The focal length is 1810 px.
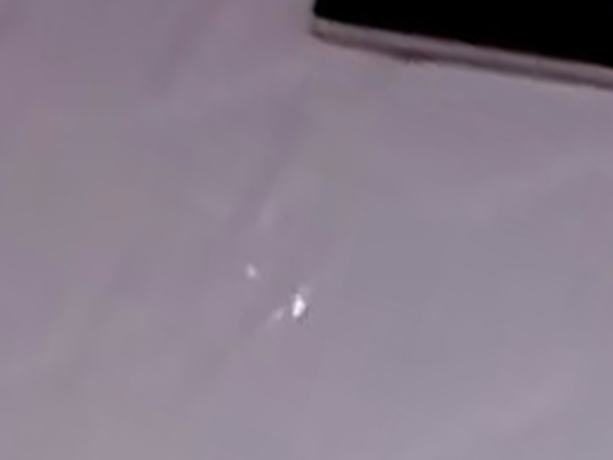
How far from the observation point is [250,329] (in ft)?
2.43

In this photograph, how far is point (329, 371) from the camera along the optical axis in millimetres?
723

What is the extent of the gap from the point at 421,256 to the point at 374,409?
0.280ft

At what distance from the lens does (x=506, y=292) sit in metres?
0.75

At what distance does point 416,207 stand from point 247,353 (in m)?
0.11

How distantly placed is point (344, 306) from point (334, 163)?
0.265 feet

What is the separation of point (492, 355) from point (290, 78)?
0.18 m

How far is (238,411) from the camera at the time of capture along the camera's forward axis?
0.71 metres

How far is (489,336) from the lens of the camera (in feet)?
2.42

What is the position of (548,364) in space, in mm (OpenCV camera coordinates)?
(97, 54, 727)

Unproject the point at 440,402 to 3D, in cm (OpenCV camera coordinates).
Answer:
(5.3, 6.8, 71.1)

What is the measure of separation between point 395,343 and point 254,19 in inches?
8.33

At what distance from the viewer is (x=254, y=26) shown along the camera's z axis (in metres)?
0.87

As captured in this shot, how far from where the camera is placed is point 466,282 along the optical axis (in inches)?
29.70

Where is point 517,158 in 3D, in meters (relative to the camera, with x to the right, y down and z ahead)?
(0.092, -0.031, 0.797)

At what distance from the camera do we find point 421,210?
78.3 centimetres

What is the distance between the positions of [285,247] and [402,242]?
5.0 cm

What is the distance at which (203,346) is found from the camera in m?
0.73
